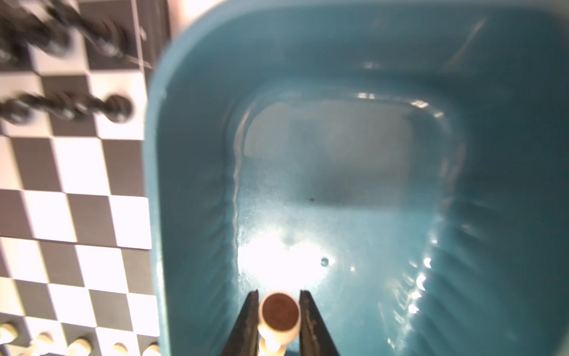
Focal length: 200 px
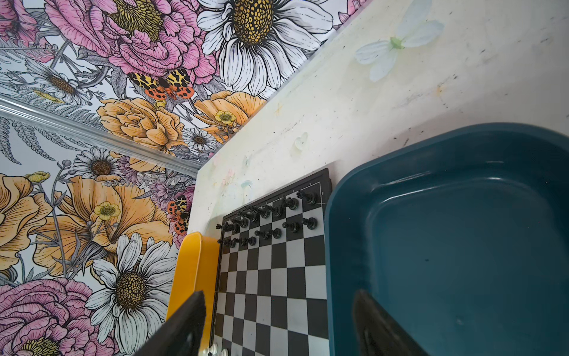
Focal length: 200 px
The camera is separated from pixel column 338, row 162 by 30.0 centimeters.
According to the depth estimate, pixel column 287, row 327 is 26.8 centimeters from the camera.
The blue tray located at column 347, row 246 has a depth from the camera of 20.6 centimeters.
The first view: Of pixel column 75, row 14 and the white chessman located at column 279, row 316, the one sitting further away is pixel column 75, row 14.
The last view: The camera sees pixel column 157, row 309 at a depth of 68.6 centimeters.
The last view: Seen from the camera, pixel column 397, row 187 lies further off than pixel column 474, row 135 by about 7.4 centimeters.
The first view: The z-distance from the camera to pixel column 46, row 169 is 13.9 centimeters.
